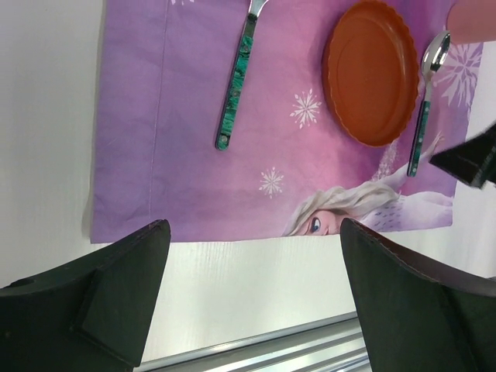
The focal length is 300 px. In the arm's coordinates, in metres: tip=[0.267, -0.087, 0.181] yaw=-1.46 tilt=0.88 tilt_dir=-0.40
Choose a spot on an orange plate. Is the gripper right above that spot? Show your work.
Orange plate: at (370, 66)
Where the gripper would land: (170, 186)
Gap right in the picture ≈ 0.259 m
Gap up in the picture ≈ 0.138 m
Picture right, in the arm's axes = (cos(yaw), sin(yaw)) = (cos(-1.46), sin(-1.46)) = (0.111, -0.994)
Picture up, in the arm's axes = (-sin(yaw), cos(yaw)) = (0.994, 0.111)
Move = gap right × picture right + gap up × picture up = 0.259 × (0.111, -0.994) + 0.138 × (0.994, 0.111) = (0.166, -0.242) m
Target = tip + move = (0.267, -0.087) + (0.166, -0.242) = (0.433, -0.329) m
Length of the move = √(0.166² + (-0.242)²) = 0.293 m
Lined up (within 0.02 m)? 0.293 ≥ 0.02, so no
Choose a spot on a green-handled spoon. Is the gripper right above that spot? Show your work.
Green-handled spoon: at (233, 93)
Where the gripper would land: (170, 186)
Gap right in the picture ≈ 0.064 m
Gap up in the picture ≈ 0.090 m
Picture right, in the arm's axes = (cos(yaw), sin(yaw)) = (cos(-1.46), sin(-1.46)) = (0.111, -0.994)
Picture up, in the arm's axes = (-sin(yaw), cos(yaw)) = (0.994, 0.111)
Move = gap right × picture right + gap up × picture up = 0.064 × (0.111, -0.994) + 0.090 × (0.994, 0.111) = (0.097, -0.054) m
Target = tip + move = (0.267, -0.087) + (0.097, -0.054) = (0.364, -0.141) m
Length of the move = √(0.097² + (-0.054)²) = 0.111 m
Lined up (within 0.02 m)? 0.111 ≥ 0.02, so no
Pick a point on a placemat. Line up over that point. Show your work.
Placemat: at (167, 54)
Where the gripper would land: (170, 186)
Gap right in the picture ≈ 0.000 m
Gap up in the picture ≈ 0.121 m
Picture right, in the arm's axes = (cos(yaw), sin(yaw)) = (cos(-1.46), sin(-1.46)) = (0.111, -0.994)
Picture up, in the arm's axes = (-sin(yaw), cos(yaw)) = (0.994, 0.111)
Move = gap right × picture right + gap up × picture up = 0.000 × (0.111, -0.994) + 0.121 × (0.994, 0.111) = (0.120, 0.013) m
Target = tip + move = (0.267, -0.087) + (0.120, 0.013) = (0.387, -0.074) m
Length of the move = √(0.120² + 0.013²) = 0.121 m
Lined up before moving (within 0.02 m)? 0.121 ≥ 0.02, so no
